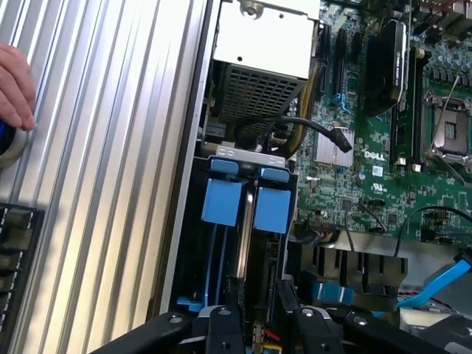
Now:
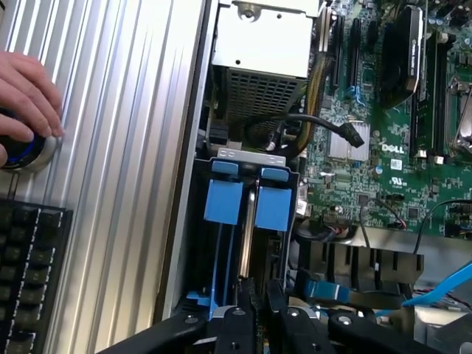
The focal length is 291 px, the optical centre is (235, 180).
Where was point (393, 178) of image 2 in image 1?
[374, 184]
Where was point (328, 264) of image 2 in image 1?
[318, 267]
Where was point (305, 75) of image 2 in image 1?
[307, 76]
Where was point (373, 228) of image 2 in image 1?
[355, 232]
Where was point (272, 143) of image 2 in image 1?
[259, 146]
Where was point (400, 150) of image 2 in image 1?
[381, 158]
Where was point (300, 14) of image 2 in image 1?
[302, 16]
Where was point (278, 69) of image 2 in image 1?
[280, 69]
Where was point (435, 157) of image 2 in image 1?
[413, 165]
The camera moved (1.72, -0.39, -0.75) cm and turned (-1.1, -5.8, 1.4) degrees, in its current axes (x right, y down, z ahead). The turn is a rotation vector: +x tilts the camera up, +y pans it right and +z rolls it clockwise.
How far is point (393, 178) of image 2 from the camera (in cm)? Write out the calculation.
Match in image 1: (374, 184)
Lens distortion: small
Corrected for the turn = (374, 184) rotated by (1.1, 5.8, -1.4) degrees = (412, 175)
Disparity in x = 412 - 393 = 19 px
Pixels from centre = 412 - 235 = 177 px
Depth = (focal length * move right - pixels from centre * move ahead) / disparity = (291 * 1.72 - 177 * (-0.75)) / 19 = (500.52 - (-132.75)) / 19 = 633.27 / 19 = 33.3 cm
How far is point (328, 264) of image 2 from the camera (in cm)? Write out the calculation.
Match in image 1: (318, 267)
Lens distortion: small
Corrected for the turn = (318, 267) rotated by (1.1, 5.8, -1.4) degrees = (352, 261)
Disparity in x = 352 - 328 = 24 px
Pixels from centre = 352 - 235 = 117 px
Depth = (focal length * move right - pixels from centre * move ahead) / disparity = (291 * 1.72 - 117 * (-0.75)) / 24 = (500.52 - (-87.75)) / 24 = 588.27 / 24 = 24.5 cm
